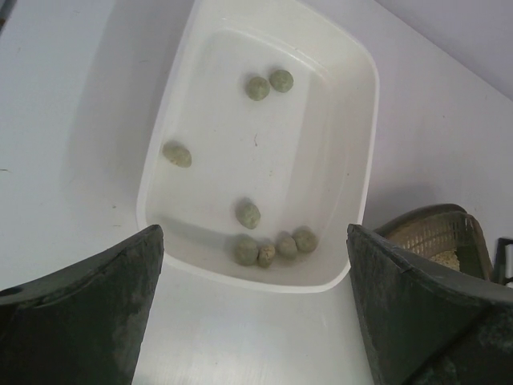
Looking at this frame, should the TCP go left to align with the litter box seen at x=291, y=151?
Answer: no
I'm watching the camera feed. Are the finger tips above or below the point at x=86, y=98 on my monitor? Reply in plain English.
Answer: The finger tips appear below the point at x=86, y=98 in the image.
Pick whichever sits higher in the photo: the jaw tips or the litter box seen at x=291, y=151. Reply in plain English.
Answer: In the photo, the litter box seen at x=291, y=151 appears higher than the jaw tips.
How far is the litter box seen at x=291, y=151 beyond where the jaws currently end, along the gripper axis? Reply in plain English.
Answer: The gripper's remaining advance to be level with the litter box seen at x=291, y=151 is 10.3 inches.
